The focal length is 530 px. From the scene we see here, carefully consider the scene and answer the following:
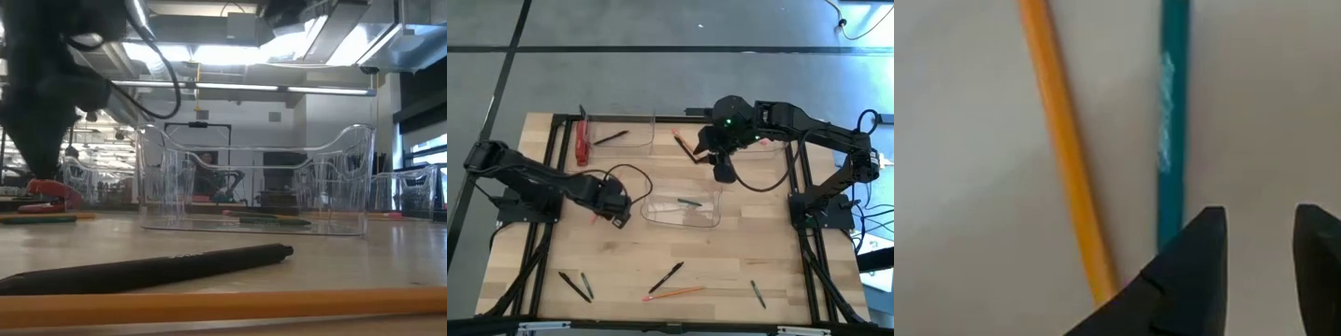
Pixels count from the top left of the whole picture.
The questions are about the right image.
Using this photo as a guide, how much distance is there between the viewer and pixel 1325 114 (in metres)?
0.15

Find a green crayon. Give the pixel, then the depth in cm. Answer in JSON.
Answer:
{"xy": [1172, 121], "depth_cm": 15.6}

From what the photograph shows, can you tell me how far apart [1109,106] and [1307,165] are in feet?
0.20

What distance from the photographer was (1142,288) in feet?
0.23

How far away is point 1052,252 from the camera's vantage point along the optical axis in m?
0.17

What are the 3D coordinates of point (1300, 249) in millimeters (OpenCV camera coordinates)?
(32, 15, 91)

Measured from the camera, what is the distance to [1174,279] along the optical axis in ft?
0.24

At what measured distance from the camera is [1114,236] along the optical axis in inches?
6.63

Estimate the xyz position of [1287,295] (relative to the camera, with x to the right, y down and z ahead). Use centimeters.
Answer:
(5.4, 4.0, 16.3)

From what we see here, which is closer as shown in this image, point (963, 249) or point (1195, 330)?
point (1195, 330)

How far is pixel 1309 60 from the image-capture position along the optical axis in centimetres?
14.6

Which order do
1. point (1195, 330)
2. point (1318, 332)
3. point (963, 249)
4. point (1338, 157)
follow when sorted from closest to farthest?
point (1195, 330) < point (1318, 332) < point (1338, 157) < point (963, 249)

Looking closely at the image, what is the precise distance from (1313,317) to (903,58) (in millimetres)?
138

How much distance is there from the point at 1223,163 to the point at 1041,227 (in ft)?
0.20

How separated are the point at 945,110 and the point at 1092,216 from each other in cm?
5.4

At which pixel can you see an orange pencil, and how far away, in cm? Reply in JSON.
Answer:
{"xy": [1047, 73], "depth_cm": 15.8}

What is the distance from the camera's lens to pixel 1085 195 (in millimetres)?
164

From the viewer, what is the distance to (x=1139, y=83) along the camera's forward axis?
0.16 metres
